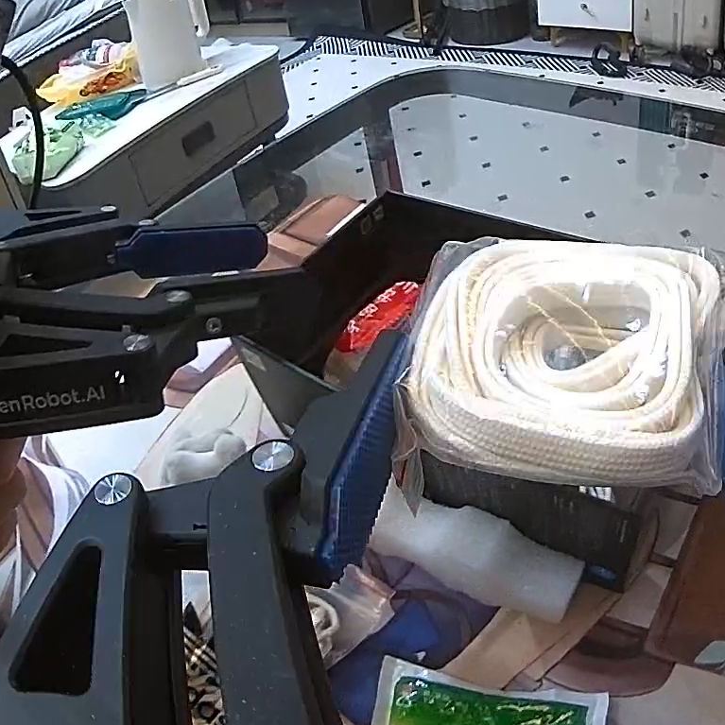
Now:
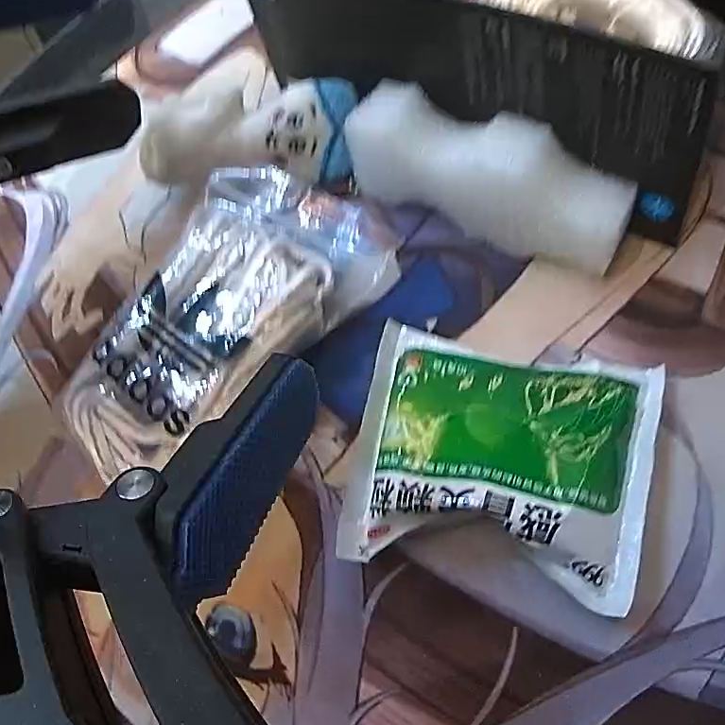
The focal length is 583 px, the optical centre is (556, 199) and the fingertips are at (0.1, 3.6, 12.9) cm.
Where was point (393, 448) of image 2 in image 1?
out of view
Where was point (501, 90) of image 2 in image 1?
[466, 490]
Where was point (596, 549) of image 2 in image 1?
out of view
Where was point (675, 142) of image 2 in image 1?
[610, 541]
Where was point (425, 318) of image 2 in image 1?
[416, 651]
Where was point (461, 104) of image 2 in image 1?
[433, 489]
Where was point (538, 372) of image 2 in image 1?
[506, 699]
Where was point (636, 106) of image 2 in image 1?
[576, 521]
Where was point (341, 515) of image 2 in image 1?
out of view
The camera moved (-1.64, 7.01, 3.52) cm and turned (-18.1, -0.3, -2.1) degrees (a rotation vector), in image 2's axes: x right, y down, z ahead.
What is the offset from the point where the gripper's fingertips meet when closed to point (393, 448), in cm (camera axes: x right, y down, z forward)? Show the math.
In image 1: out of view, so can't triangulate
Depth ≈ 13.2 cm
Right of the camera ≈ -4.1 cm
Down from the camera ≈ 6.2 cm
Offset = (right, down, depth) - fingertips = (-4.1, 6.2, 13.2) - (0.1, 3.6, 12.9) = (-4.2, 2.6, 0.3) cm
Would the fingertips close on that exact spot? no
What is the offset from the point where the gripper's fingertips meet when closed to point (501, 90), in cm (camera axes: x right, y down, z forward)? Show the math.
In image 1: (466, 490)
Lens distortion: too large to triangulate
Depth ≈ 16.6 cm
Right of the camera = (x - centre x) * depth / focal length = (501 - 556) * 16.6 / 583 = -1.6 cm
Down from the camera = (y - centre y) * depth / focal length = (90 - 199) * 16.6 / 583 = -3.1 cm
Offset = (right, down, depth) - fingertips = (-1.6, -3.1, 16.6) - (0.1, 3.6, 12.9) = (-1.7, -6.7, 3.7) cm
Would the fingertips close on that exact spot? no
